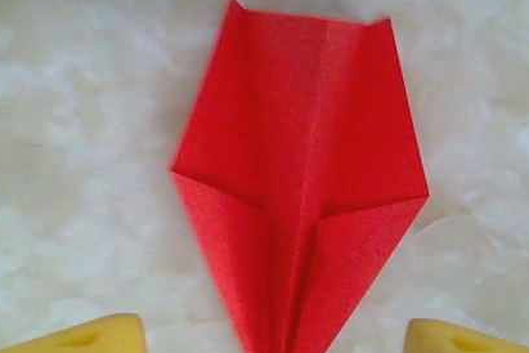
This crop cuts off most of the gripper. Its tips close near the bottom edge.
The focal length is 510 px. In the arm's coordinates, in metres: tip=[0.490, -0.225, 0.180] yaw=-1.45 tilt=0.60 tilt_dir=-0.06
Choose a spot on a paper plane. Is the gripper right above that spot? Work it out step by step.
Paper plane: pixel (299, 232)
Going straight down, the gripper lands at: (236, 273)
Error right in the image ≈ 0.026 m
Error up in the image ≈ 0.019 m
Image right, in the arm's axes = (cos(yaw), sin(yaw)) = (cos(-1.45), sin(-1.45)) = (0.121, -0.993)
Image up, in the arm's axes = (-sin(yaw), cos(yaw)) = (0.993, 0.121)
Move = error right × image right + error up × image up = 0.026 × (0.121, -0.993) + 0.019 × (0.993, 0.121) = (0.022, -0.024) m
Target = tip + move = (0.490, -0.225) + (0.022, -0.024) = (0.512, -0.249) m
Length of the move = √(0.022² + (-0.024)²) = 0.033 m
Lined up (within 0.02 m)? 0.033 ≥ 0.02, so no
